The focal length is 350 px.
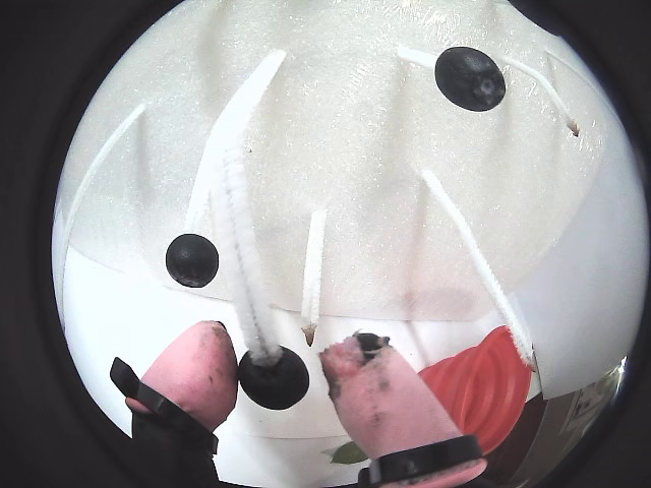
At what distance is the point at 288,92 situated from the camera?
154 mm

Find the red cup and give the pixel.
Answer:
(478, 392)

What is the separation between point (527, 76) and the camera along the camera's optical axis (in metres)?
0.16

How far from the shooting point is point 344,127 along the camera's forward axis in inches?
6.12

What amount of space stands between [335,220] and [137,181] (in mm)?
84

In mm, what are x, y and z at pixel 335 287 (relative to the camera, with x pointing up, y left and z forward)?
(-9, -16, 150)

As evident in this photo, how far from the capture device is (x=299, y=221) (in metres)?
0.15

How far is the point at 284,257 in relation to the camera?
5.90 inches

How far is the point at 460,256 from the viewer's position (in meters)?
0.16

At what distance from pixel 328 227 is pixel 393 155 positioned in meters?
0.04

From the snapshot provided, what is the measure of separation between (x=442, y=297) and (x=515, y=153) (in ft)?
0.24

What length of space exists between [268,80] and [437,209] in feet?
0.31

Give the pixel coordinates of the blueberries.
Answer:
[272,377]

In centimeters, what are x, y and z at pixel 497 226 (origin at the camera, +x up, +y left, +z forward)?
(1.8, -9.0, 15.9)

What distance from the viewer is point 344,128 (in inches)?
6.12

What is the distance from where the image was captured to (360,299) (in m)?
0.15
